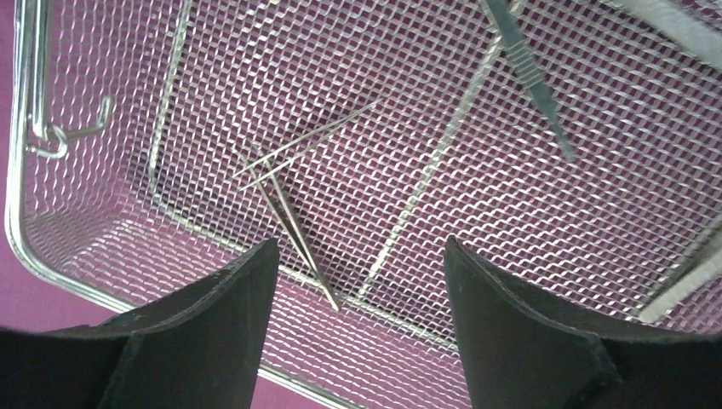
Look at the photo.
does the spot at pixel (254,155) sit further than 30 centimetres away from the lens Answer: No.
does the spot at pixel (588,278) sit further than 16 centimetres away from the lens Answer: Yes.
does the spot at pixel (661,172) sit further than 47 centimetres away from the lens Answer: No.
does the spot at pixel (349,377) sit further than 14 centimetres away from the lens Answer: Yes.
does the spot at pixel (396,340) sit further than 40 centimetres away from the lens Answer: No.
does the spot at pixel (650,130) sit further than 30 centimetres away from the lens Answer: No.
